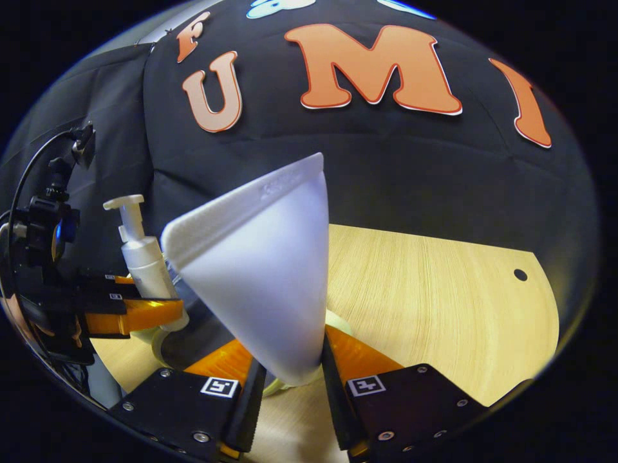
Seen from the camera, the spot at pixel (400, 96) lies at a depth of 30.1 cm.
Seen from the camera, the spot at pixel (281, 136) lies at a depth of 47.1 cm.
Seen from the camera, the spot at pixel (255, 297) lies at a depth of 6.2 cm.
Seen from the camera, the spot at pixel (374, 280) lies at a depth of 40.4 cm.
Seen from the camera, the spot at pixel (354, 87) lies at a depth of 32.5 cm.
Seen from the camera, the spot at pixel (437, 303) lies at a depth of 31.9 cm.
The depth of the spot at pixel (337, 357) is 9.1 cm.
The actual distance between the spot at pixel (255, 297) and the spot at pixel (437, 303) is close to 39.2 cm.
